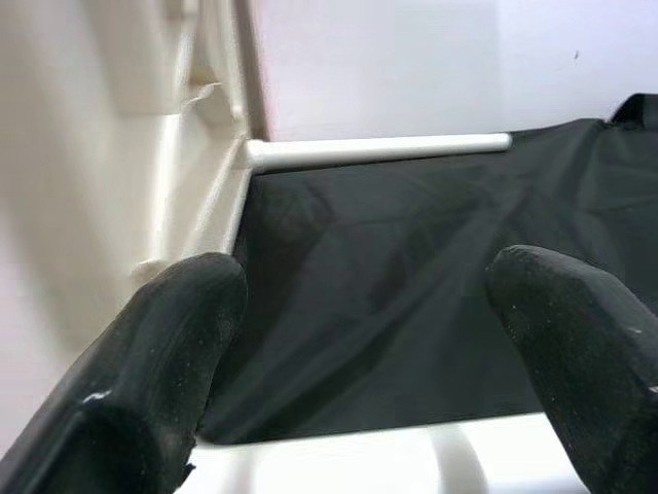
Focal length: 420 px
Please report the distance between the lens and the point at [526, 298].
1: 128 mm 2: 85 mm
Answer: 2
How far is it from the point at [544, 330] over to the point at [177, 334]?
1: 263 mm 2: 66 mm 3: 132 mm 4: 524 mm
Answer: 2
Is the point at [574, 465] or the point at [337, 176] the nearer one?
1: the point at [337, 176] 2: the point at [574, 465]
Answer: 2
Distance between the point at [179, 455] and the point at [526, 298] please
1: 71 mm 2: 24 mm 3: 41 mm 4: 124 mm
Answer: 1
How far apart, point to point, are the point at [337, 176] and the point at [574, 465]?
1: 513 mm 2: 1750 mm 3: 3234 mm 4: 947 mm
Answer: 1
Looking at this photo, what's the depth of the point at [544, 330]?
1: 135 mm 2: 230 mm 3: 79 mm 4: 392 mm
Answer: 3
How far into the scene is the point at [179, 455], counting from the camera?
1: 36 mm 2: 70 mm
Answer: 2
